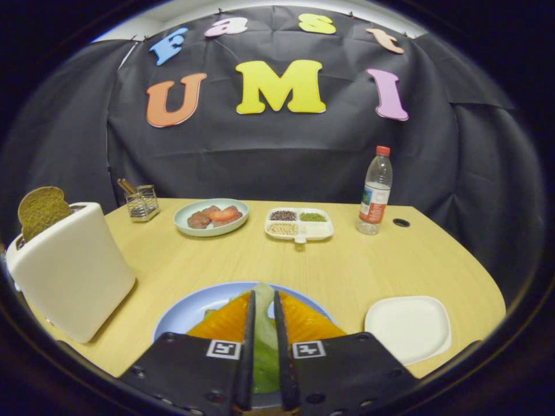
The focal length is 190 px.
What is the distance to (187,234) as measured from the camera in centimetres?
41.9

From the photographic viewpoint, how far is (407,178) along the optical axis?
0.69m

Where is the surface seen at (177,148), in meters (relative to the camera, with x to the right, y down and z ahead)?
(-0.423, -0.297, 0.674)

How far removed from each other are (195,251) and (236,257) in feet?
0.30

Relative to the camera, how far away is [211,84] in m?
0.58

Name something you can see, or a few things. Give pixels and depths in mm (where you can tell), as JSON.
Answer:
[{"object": "light blue plate", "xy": [185, 316], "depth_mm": 174}, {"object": "water bottle", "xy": [375, 193]}, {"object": "pale green leaf", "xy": [264, 346]}, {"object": "wooden table", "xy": [347, 266], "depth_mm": 310}, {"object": "tomato slice", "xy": [228, 214], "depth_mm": 486}, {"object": "white toaster", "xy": [70, 274]}]

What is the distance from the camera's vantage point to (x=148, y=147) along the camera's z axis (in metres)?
0.65

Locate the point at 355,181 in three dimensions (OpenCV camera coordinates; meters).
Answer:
(0.322, -0.129, 0.718)

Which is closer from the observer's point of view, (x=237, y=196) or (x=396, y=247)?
(x=396, y=247)

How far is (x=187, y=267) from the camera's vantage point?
29.7 centimetres

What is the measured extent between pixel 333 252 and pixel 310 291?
0.13 metres

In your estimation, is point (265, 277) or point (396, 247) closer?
point (265, 277)

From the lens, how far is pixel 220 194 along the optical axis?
29.81 inches

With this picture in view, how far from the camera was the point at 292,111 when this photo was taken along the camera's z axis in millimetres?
636

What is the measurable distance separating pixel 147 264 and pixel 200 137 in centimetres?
60.3

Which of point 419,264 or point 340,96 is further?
point 340,96

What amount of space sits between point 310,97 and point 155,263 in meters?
0.80

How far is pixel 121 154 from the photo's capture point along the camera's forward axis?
0.63 m
